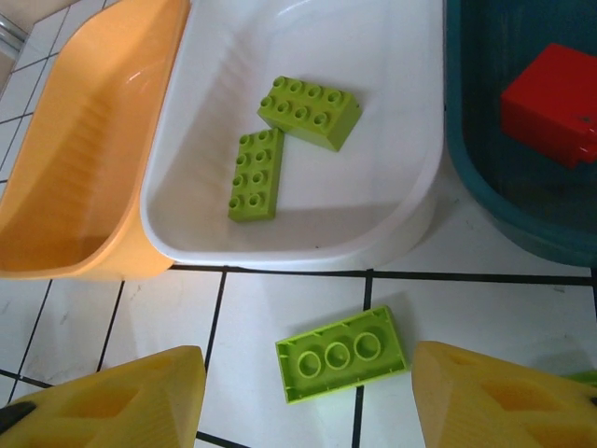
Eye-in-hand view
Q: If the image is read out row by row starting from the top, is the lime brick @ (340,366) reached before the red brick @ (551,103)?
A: no
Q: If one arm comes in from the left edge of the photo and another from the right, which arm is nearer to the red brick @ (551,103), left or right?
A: right
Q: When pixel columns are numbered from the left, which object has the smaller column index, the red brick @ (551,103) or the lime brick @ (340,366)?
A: the lime brick
